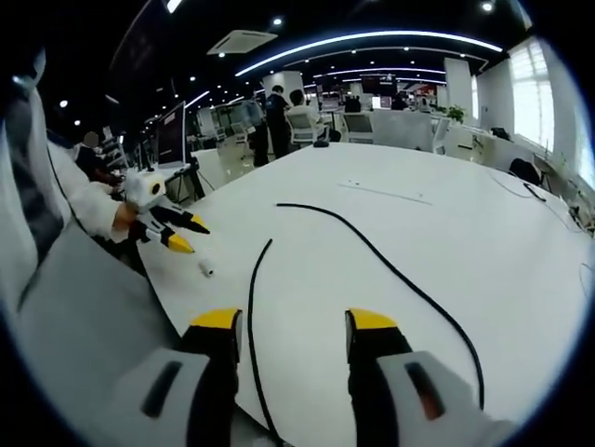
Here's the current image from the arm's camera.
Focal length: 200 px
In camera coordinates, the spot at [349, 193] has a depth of 55.0 cm.
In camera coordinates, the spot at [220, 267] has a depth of 36.7 cm.
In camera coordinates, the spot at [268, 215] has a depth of 51.3 cm.
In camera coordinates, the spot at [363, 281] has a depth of 28.8 cm.
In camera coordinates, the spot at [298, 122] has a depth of 274.3 cm.
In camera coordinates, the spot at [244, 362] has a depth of 20.3 cm.
